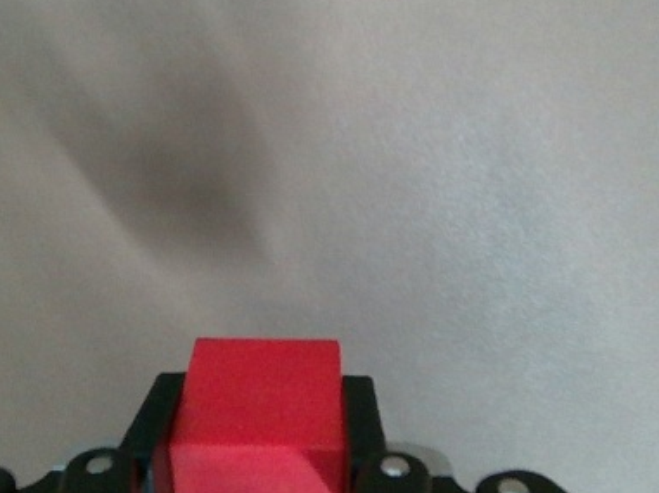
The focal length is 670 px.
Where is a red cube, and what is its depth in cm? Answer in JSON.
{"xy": [256, 440], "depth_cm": 12.8}
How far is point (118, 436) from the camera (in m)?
0.253
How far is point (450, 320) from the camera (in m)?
0.232
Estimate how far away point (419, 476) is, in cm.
11.5
